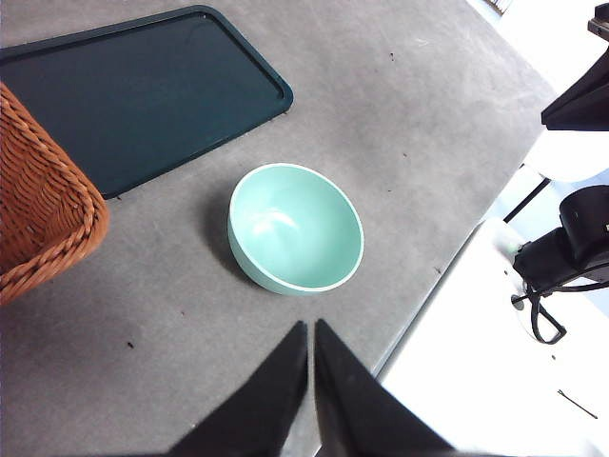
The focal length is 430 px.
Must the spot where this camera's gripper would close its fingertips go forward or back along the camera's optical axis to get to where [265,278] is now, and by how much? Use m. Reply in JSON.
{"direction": "forward", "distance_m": 0.216}

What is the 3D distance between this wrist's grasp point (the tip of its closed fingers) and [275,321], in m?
0.252

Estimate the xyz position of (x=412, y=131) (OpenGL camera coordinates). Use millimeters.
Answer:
(137, 132, -587)

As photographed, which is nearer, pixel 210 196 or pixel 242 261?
pixel 242 261

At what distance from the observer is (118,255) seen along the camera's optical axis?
1.102 ft

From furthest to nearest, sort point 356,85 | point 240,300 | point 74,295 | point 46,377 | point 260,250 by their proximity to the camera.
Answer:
point 356,85 → point 260,250 → point 240,300 → point 74,295 → point 46,377

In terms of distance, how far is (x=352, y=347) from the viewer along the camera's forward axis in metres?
0.389

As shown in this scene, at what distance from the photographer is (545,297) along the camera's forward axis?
52.9cm

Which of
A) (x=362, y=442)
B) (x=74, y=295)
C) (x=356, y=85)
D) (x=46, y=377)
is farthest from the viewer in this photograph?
(x=356, y=85)

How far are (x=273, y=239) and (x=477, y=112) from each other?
0.456m

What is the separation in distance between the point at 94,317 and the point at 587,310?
57.3 cm

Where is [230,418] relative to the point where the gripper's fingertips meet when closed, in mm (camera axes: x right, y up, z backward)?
(-15, -3, 48)

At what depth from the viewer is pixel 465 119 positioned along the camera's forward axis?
66.5 centimetres

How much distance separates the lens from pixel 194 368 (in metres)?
0.321

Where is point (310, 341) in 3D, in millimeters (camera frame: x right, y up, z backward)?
(-1, -97, -374)

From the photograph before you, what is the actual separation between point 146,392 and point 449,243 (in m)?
0.362

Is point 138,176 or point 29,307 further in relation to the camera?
point 138,176

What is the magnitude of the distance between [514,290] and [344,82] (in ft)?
1.110

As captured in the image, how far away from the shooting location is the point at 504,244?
55.7 centimetres

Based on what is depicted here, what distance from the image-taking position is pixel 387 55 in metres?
0.655

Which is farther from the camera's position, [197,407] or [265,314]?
[265,314]

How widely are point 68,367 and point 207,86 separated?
300mm

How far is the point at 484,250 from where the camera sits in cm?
53.3

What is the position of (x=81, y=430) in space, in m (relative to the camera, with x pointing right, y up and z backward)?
(-0.145, -0.127, -0.273)

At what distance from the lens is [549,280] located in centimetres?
49.6

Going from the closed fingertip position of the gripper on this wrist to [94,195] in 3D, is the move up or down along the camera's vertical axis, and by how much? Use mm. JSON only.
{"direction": "up", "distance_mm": 52}

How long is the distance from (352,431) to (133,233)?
0.317 m
